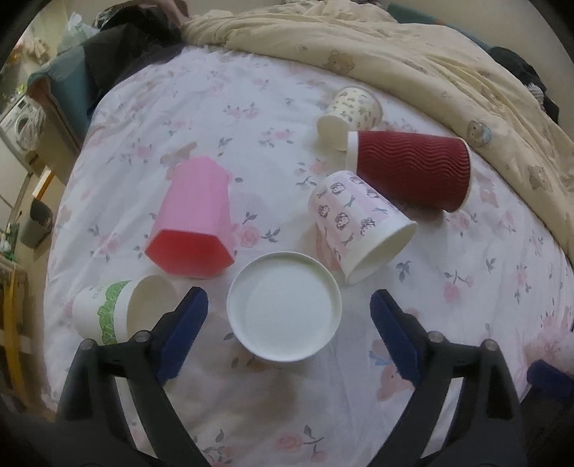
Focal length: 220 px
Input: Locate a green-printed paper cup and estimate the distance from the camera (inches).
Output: x=118, y=311, 3.8 inches
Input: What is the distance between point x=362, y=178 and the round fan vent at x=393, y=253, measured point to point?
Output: not in this picture
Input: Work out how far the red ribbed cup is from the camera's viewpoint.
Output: 6.9 inches
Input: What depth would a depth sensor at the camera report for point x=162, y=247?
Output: 5.2 inches
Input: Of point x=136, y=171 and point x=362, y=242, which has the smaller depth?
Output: point x=362, y=242
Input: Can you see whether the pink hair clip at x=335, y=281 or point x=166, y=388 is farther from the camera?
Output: can't see any pink hair clip
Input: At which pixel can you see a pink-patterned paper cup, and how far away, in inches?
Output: x=359, y=230, 5.4 inches
